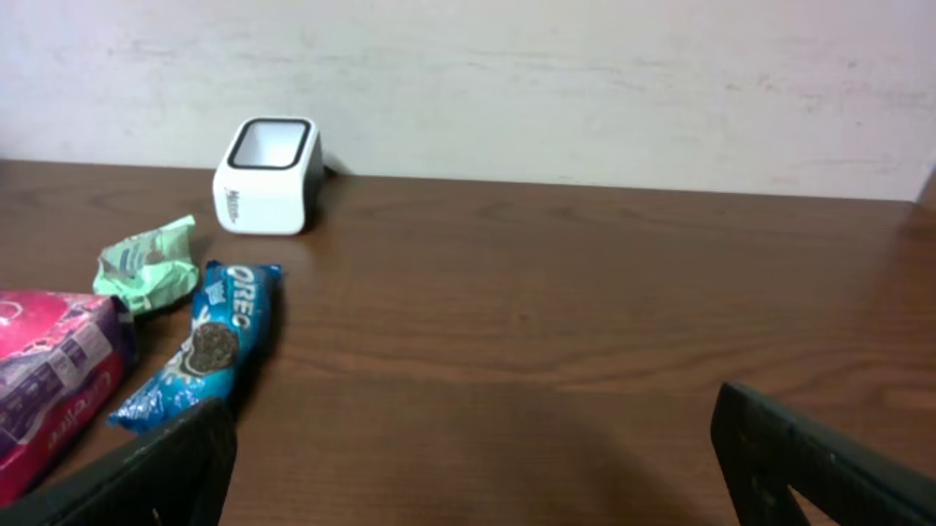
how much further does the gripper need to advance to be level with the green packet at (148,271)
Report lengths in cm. 24.6 cm
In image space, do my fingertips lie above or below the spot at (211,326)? below
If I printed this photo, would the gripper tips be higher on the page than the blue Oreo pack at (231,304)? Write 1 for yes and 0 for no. 0
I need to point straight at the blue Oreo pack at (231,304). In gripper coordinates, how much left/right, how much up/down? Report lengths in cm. 15.4 cm left, 8.4 cm down
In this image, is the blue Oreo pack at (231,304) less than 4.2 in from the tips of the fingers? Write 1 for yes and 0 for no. 0
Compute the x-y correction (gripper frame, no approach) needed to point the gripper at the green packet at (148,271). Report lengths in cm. 23.9 cm left, 8.3 cm down
